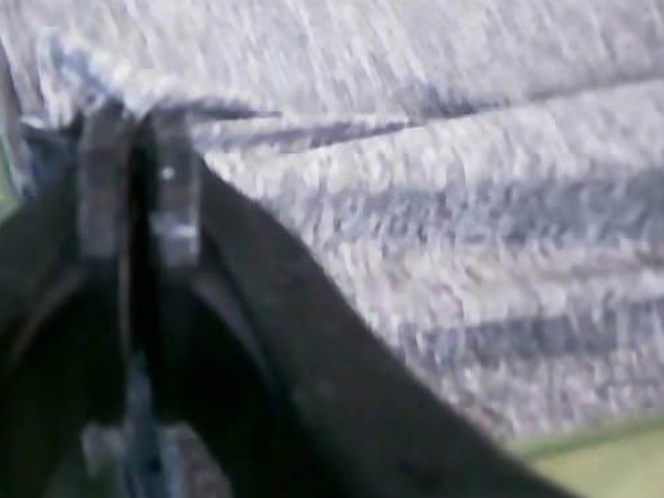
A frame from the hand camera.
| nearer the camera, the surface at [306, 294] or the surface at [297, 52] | the surface at [306, 294] |
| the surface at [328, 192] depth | 15.1 centimetres |
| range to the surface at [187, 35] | 16.4 centimetres |
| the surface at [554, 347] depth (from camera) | 17.4 centimetres |
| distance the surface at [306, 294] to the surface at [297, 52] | 10.3 centimetres |
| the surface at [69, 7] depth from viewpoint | 15.2 centimetres |
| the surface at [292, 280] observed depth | 8.5 centimetres |
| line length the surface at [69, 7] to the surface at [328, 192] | 7.2 centimetres |
